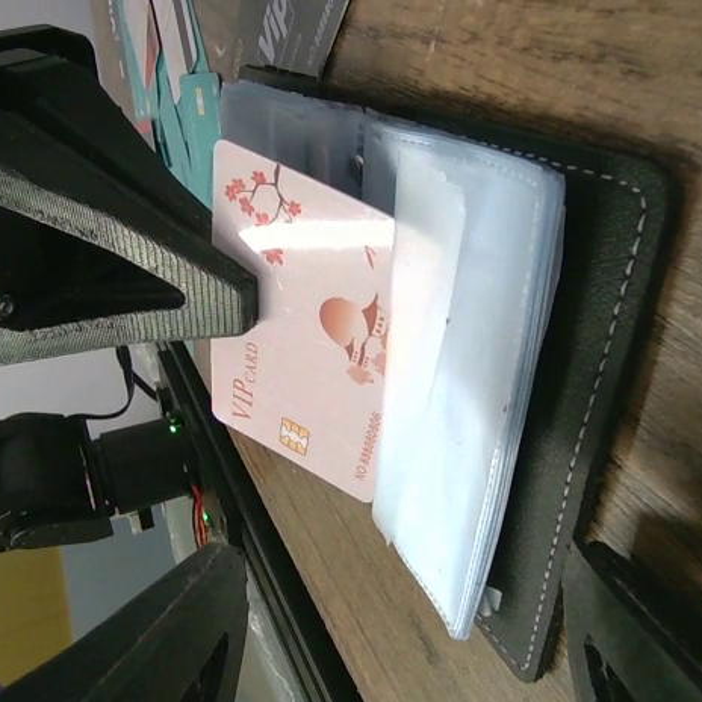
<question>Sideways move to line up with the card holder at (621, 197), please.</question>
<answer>Right 2.8 cm.</answer>
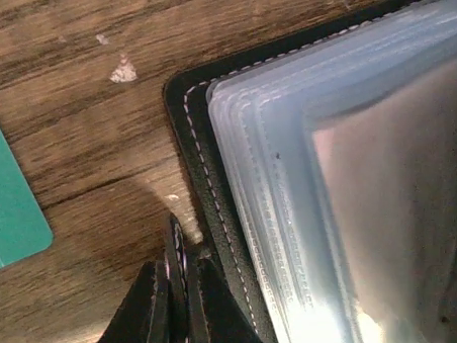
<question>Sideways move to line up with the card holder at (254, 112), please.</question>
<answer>Right 1.5 cm.</answer>
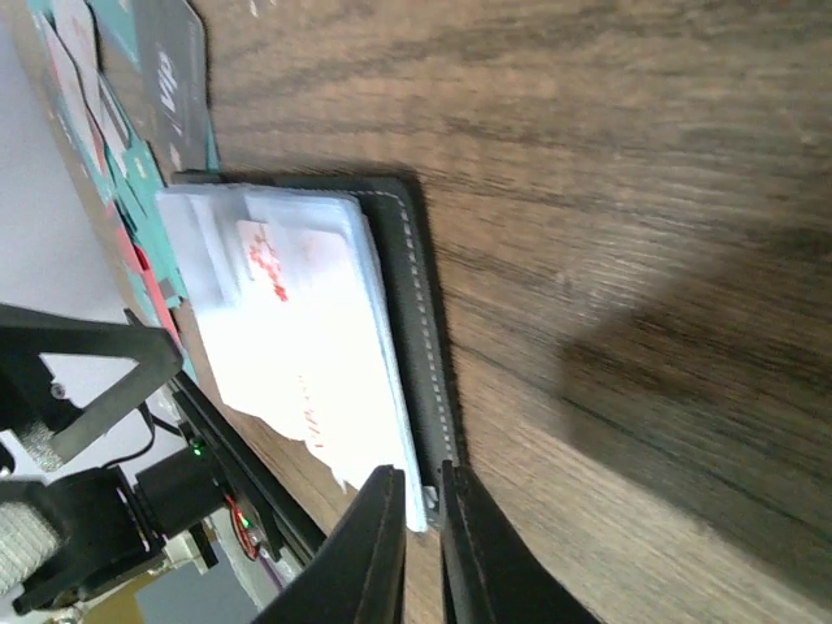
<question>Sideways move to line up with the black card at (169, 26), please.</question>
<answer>Left 8.1 cm.</answer>
